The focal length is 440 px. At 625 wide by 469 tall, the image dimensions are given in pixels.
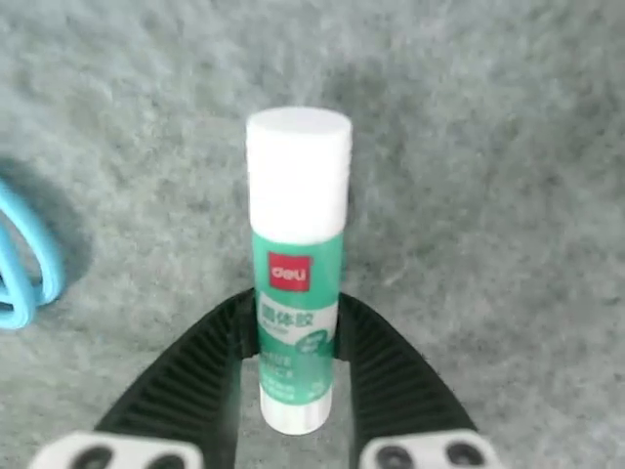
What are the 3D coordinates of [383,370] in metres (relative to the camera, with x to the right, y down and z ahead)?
(0.014, 0.030, 0.097)

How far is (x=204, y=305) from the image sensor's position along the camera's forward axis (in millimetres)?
138

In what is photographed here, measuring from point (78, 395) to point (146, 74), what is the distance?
117 mm

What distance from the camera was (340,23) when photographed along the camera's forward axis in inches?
4.05

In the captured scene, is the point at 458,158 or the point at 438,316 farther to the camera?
the point at 438,316

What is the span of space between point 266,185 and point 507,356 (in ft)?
0.328

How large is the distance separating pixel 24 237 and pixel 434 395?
0.384 feet

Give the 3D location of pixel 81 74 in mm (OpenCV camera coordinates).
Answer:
(-60, -40, 111)

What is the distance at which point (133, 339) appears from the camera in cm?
14.6

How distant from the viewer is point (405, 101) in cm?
10.9

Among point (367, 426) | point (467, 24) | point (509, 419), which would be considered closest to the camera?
point (367, 426)

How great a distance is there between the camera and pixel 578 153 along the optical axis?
112 mm

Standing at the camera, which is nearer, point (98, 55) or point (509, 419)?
point (98, 55)

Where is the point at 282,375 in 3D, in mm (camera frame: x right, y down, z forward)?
(-10, 37, 117)

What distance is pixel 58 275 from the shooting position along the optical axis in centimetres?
13.3

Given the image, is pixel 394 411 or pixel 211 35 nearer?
pixel 394 411

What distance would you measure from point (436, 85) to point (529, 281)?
0.209 feet

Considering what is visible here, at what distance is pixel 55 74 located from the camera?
0.364 feet

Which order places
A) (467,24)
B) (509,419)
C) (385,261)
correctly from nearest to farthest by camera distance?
(467,24)
(385,261)
(509,419)

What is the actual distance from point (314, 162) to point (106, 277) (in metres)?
0.085

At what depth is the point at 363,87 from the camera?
108mm

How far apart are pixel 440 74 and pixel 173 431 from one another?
3.76 inches

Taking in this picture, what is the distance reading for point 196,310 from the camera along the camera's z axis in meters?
0.139
